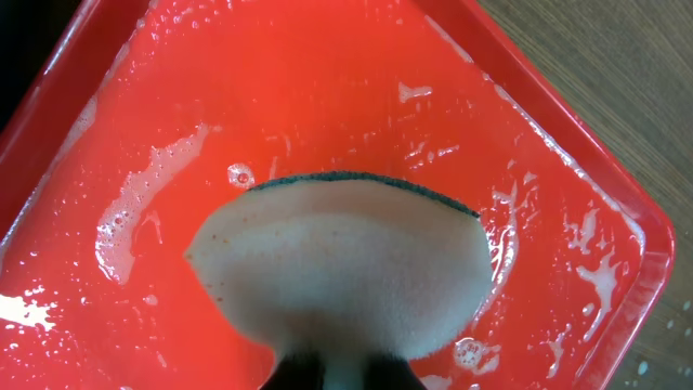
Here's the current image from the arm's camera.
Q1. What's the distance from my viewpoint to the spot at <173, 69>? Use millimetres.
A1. 146 millimetres

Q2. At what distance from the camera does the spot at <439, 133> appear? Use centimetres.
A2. 19.8 centimetres

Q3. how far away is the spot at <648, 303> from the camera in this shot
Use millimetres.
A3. 286 millimetres

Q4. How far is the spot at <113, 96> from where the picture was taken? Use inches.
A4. 5.5 inches

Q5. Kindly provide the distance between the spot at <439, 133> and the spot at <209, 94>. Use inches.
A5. 4.8 inches

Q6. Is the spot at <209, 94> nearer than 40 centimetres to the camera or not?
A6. yes

